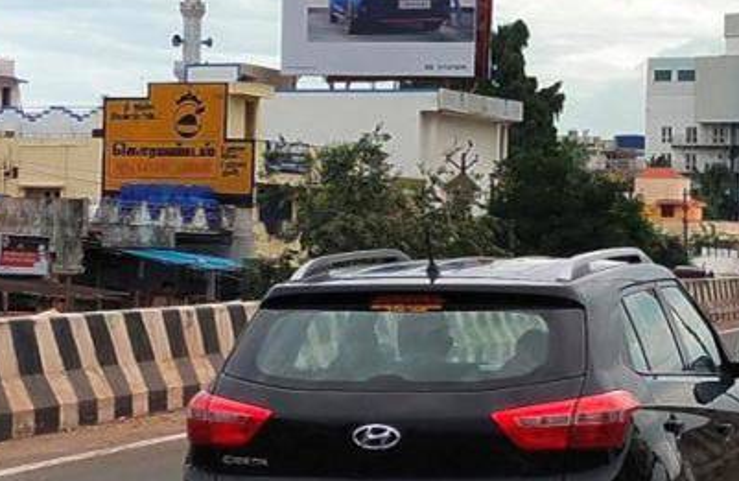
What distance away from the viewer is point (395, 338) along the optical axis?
21.3ft

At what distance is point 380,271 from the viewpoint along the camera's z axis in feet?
23.0

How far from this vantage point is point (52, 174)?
77373mm

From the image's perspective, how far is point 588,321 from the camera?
6446 millimetres

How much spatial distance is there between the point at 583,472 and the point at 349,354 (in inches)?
36.6

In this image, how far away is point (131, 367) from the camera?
18003mm

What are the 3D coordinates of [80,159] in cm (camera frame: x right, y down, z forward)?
(-1211, -340, 7705)

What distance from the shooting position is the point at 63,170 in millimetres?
77267

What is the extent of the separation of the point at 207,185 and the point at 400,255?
202 ft

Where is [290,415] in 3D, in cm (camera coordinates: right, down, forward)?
(-27, 60, 632)

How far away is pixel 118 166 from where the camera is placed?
69618 mm

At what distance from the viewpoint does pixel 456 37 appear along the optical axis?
8020 cm

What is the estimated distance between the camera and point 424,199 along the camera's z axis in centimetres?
5218

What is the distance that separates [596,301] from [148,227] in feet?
190

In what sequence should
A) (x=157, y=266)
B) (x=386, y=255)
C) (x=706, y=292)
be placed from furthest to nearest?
1. (x=157, y=266)
2. (x=706, y=292)
3. (x=386, y=255)

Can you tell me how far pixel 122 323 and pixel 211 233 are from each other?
48390mm

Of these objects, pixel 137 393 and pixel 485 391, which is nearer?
pixel 485 391

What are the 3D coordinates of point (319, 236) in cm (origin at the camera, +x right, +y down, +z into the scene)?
(-140, -10, 5203)

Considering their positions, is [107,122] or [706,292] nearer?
[706,292]

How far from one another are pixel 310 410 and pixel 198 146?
208ft

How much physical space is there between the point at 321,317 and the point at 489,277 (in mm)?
636

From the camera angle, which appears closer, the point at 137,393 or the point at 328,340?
the point at 328,340

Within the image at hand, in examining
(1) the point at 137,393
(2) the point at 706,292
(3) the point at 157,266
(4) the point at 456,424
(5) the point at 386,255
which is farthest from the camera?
(3) the point at 157,266
